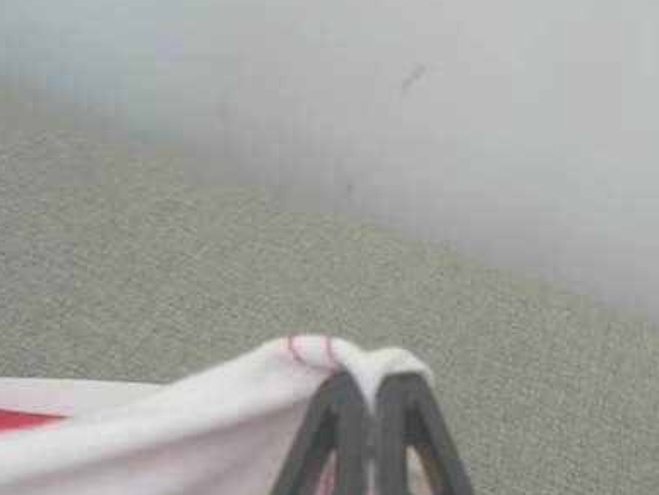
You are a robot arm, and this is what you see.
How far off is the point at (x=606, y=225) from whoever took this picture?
474 mm
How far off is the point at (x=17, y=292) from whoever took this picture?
308 mm
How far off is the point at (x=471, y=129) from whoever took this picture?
476 mm
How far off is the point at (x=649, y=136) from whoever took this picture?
435 mm
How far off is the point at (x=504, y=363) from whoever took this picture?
306 mm
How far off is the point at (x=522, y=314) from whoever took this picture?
332 mm
